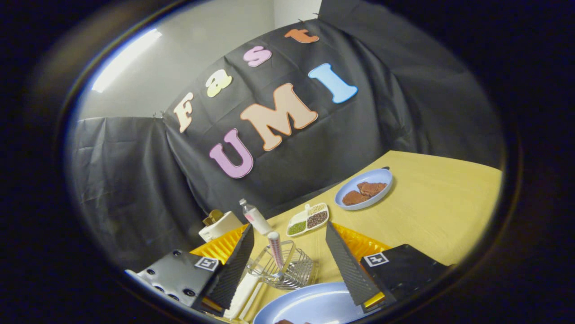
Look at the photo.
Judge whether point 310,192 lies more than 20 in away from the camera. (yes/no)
Yes.
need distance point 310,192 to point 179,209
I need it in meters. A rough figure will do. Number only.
0.87
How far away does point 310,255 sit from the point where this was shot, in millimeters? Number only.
290
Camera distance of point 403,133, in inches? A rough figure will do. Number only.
24
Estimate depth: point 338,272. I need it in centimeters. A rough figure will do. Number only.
19
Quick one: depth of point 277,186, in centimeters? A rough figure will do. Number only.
88
